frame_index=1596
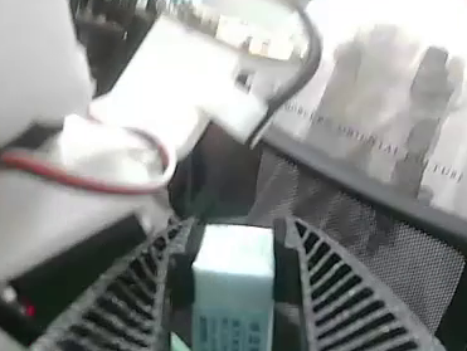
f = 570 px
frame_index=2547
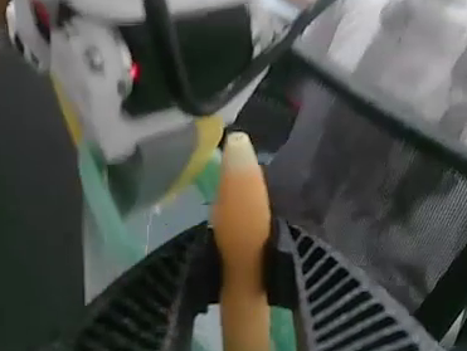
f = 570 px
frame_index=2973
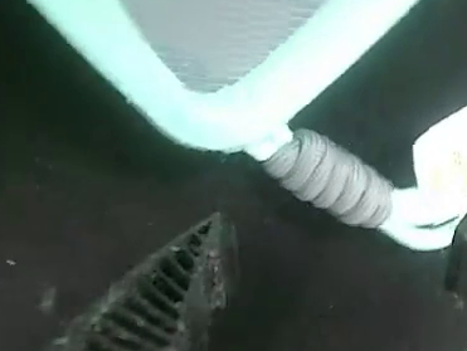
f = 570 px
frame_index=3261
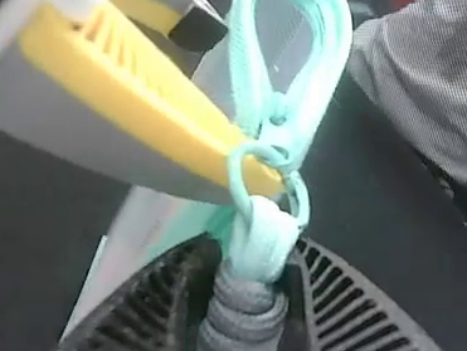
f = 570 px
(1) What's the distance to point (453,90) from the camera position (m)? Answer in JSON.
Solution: {"answer_m": 0.696}
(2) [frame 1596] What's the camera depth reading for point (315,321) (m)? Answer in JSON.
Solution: {"answer_m": 0.098}
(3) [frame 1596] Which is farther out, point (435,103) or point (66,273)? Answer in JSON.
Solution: {"answer": "point (435,103)"}
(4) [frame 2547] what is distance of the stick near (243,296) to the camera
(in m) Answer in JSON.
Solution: {"answer_m": 0.130}
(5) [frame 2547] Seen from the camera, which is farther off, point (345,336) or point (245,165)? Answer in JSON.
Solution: {"answer": "point (245,165)"}
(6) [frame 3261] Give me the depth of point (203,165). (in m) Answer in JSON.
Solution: {"answer_m": 0.122}
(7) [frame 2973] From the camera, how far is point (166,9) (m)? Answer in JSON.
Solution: {"answer_m": 0.139}
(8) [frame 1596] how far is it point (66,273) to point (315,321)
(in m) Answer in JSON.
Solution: {"answer_m": 0.069}
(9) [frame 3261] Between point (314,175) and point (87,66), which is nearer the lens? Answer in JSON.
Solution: {"answer": "point (87,66)"}
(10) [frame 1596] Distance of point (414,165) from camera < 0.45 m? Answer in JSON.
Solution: {"answer": false}
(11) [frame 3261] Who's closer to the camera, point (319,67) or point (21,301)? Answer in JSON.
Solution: {"answer": "point (319,67)"}
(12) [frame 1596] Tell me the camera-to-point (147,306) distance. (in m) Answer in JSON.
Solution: {"answer_m": 0.104}
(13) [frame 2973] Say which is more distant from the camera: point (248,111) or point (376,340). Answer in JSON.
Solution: {"answer": "point (376,340)"}
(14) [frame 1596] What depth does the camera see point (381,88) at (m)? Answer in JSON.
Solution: {"answer_m": 0.781}
